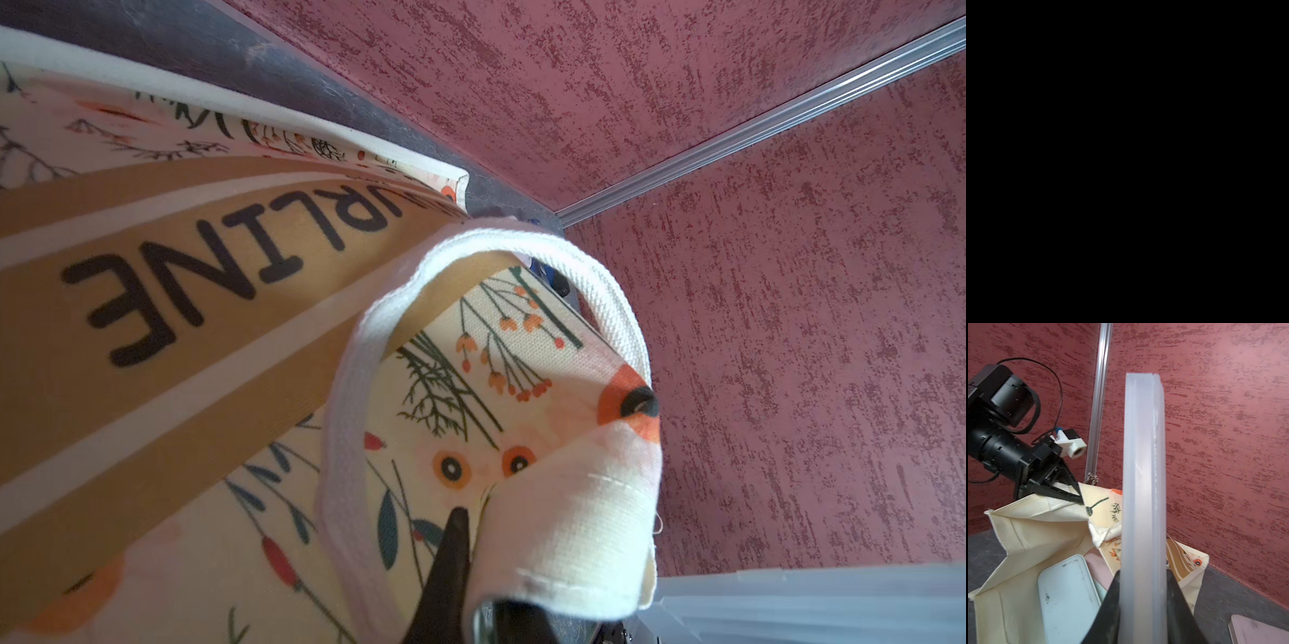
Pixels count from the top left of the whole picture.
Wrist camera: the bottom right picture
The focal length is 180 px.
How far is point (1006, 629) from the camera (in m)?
0.253
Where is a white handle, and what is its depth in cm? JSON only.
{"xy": [1108, 532], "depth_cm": 22.2}
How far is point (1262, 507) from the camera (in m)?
0.497
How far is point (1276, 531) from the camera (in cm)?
48.7
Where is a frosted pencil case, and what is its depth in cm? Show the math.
Position in the image: (1143, 462)
Opposite edges: (1122, 508), (1166, 508)
Apparent size = 1166 - 1122 = 44 px
Real size ≈ 1.8 cm
Depth = focal length · real size / apparent size = 180 · 1.8 / 44 = 7.4 cm
